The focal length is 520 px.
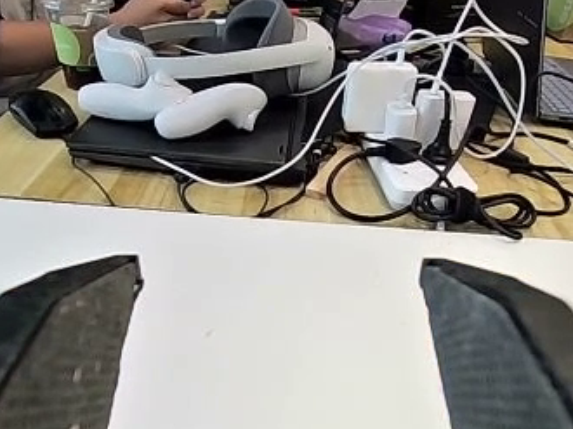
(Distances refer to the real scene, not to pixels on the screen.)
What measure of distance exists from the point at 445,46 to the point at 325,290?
35.2 cm

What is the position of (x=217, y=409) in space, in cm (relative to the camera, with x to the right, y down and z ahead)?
(-4.3, 12.2, 32.1)

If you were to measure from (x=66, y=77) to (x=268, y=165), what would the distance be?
15.69 inches

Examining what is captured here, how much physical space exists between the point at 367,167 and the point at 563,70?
580mm

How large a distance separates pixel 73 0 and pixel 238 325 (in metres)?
0.586

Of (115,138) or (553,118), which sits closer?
(115,138)

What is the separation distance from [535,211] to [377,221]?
170 millimetres

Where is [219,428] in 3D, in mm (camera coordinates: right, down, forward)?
(-41, 129, 309)

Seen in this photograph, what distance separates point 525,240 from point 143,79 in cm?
44.1

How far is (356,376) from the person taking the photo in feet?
1.152

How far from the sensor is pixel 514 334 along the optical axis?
0.067m

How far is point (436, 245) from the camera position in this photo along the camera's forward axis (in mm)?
491

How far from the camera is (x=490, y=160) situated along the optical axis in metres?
0.664

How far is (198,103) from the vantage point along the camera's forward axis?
58.7cm

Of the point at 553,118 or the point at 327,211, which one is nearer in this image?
the point at 327,211

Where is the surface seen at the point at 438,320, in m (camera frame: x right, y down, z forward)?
(0.027, 0.019, 0.094)

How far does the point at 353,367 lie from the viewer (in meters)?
0.357

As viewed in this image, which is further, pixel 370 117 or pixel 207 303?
pixel 370 117

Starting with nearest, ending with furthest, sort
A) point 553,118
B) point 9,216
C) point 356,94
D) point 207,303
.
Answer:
1. point 207,303
2. point 9,216
3. point 356,94
4. point 553,118

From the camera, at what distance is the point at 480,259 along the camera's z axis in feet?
1.561

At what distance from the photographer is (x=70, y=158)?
604 mm

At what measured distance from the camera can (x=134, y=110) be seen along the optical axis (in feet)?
1.953

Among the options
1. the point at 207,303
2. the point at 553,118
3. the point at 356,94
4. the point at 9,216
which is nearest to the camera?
the point at 207,303
